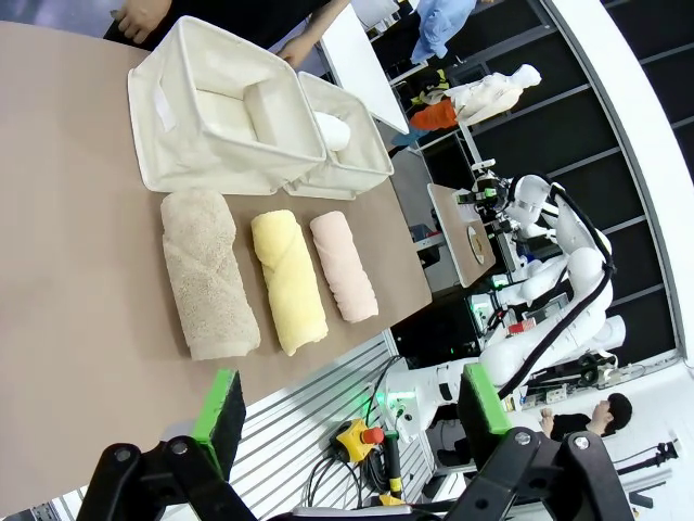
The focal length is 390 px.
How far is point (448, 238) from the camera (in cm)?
206.1
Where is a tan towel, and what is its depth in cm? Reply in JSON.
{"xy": [218, 320], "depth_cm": 42.2}
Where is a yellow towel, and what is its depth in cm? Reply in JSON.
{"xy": [278, 239], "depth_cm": 58.5}
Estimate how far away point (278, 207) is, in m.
0.708
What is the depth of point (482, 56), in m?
4.090
